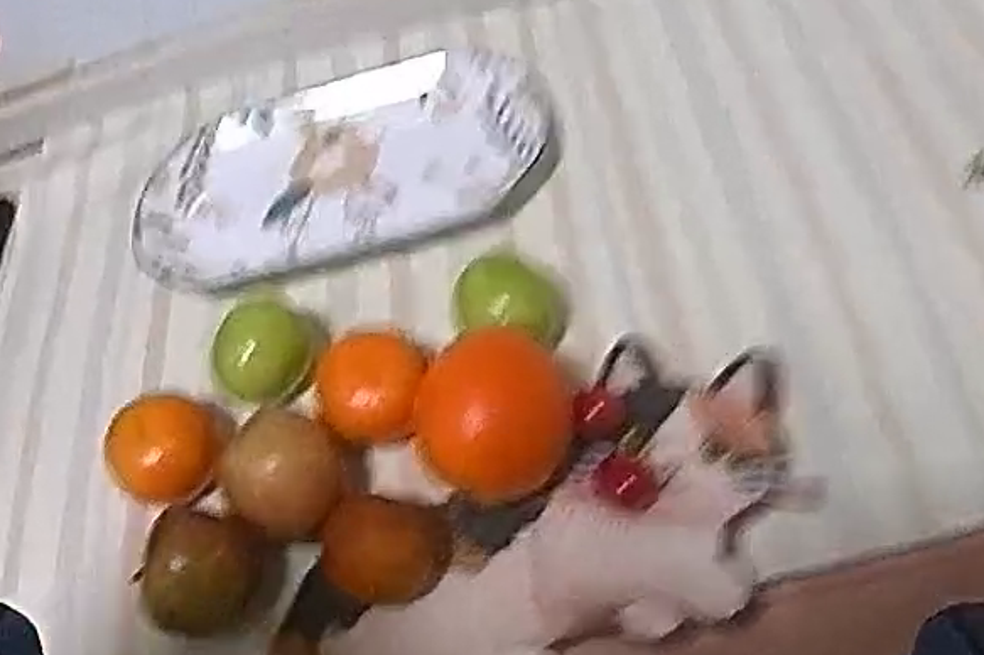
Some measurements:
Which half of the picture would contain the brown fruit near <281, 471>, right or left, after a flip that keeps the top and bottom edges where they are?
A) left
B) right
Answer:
B)
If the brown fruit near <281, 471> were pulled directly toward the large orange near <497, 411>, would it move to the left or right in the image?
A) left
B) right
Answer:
B)
